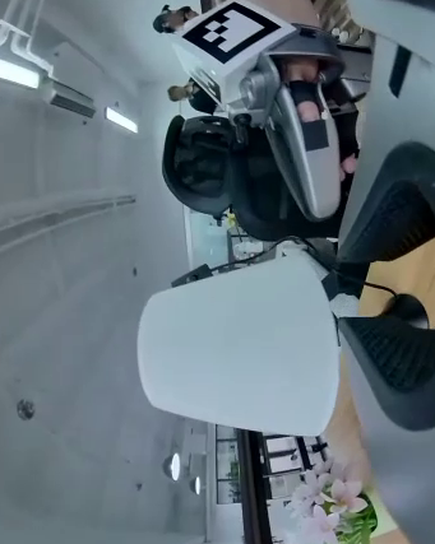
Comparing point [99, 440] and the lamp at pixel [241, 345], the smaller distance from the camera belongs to the lamp at pixel [241, 345].
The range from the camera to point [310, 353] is 12.7 centimetres.
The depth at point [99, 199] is 349.3 centimetres.
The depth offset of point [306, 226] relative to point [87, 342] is -274.6 centimetres.
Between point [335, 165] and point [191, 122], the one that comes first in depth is point [335, 165].
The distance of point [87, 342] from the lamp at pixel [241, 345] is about 404.3 centimetres.
